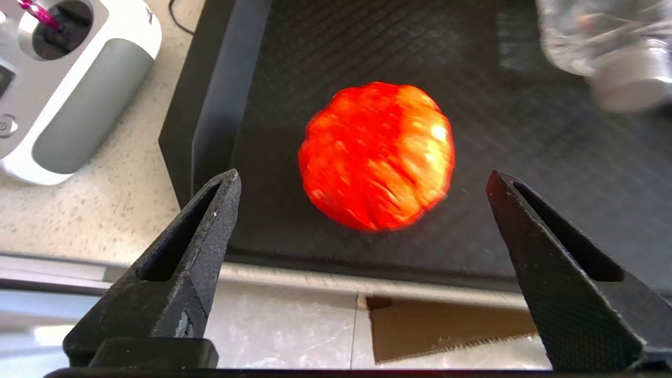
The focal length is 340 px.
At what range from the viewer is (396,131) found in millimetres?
161

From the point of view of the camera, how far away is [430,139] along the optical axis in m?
0.158

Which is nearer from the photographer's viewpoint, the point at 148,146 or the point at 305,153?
the point at 305,153

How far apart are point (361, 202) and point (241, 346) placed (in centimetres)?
100.8

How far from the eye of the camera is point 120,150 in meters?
0.273

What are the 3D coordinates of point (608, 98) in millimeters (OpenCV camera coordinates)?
(155, -52, 195)

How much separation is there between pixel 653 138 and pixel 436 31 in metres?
0.162

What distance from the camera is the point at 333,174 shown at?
6.74 inches

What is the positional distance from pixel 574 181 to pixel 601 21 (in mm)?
94

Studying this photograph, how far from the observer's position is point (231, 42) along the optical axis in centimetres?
25.5

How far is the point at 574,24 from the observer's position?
0.208 m

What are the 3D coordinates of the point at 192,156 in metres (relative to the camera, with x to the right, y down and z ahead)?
(-0.095, -0.022, 0.226)

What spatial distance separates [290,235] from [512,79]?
0.191m

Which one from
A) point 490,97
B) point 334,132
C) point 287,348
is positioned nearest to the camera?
point 334,132

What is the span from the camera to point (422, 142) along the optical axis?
157 millimetres

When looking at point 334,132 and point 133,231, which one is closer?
point 334,132

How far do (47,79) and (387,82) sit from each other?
23.6cm

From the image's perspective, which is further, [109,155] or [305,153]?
[109,155]

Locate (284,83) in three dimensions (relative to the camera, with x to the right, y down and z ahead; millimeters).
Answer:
(-41, -82, 266)

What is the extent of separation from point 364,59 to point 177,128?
145mm

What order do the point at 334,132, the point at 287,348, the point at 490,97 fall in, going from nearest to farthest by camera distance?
the point at 334,132, the point at 490,97, the point at 287,348

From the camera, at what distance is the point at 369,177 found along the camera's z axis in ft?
0.529

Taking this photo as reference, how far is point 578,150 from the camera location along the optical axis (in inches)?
8.76
